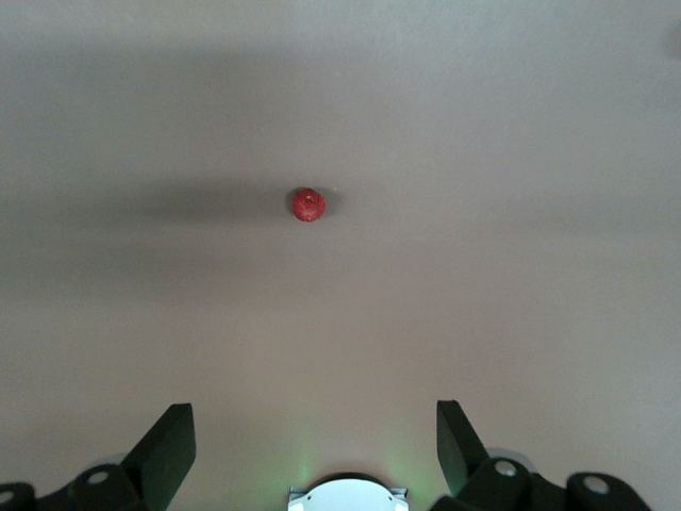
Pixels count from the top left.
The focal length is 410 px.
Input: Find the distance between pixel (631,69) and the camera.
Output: The estimated depth of pixel (631,69) from the camera is 34.6 cm.
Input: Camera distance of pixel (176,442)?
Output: By my estimate, pixel (176,442) is 13.3 cm from the camera.
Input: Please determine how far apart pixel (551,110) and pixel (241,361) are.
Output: A straight line from pixel (551,110) to pixel (241,361) would be 42.5 cm long.
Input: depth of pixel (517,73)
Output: Measured from the camera, pixel (517,73) is 34.7 cm away.
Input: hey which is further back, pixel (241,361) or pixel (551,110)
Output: Of the two, pixel (241,361) and pixel (551,110), the farther is pixel (241,361).
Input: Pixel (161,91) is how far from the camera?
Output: Pixel (161,91) has a depth from the camera of 35.0 cm.
